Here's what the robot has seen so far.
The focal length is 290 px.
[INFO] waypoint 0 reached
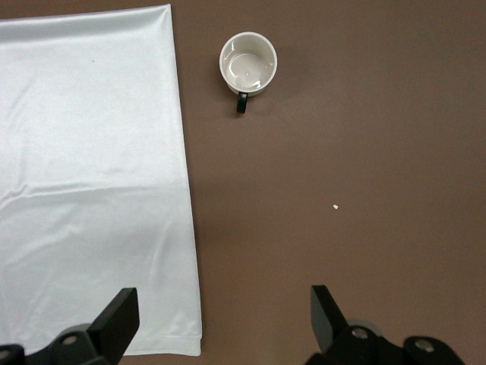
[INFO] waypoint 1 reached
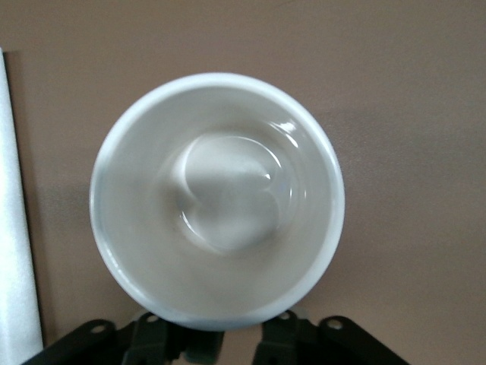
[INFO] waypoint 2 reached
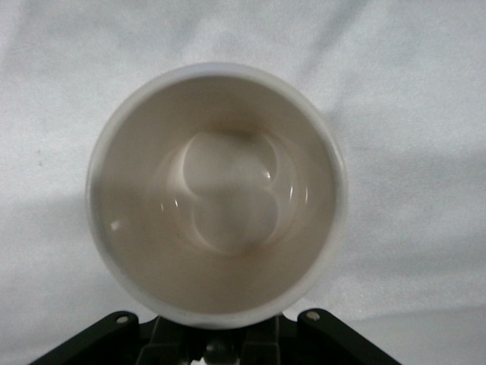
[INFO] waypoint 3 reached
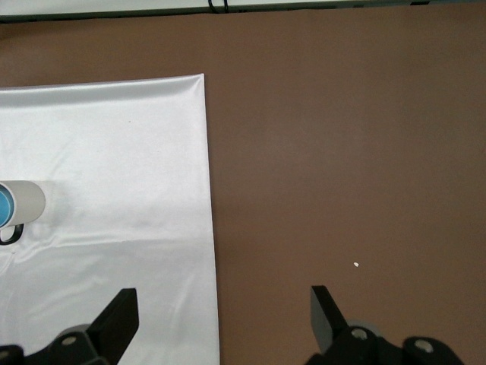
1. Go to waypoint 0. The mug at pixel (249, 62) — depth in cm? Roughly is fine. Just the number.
56
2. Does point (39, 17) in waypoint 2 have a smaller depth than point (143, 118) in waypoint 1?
no
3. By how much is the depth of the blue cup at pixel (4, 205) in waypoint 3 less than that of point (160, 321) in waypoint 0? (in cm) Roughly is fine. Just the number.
12
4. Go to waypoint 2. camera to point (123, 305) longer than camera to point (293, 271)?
yes
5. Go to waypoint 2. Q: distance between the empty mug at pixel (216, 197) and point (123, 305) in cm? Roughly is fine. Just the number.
11
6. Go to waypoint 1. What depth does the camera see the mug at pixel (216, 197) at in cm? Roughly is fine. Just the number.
18
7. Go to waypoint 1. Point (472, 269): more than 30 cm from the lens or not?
no
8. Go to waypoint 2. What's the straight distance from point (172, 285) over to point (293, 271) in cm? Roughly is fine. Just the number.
8
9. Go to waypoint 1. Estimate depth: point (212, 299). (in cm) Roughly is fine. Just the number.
12
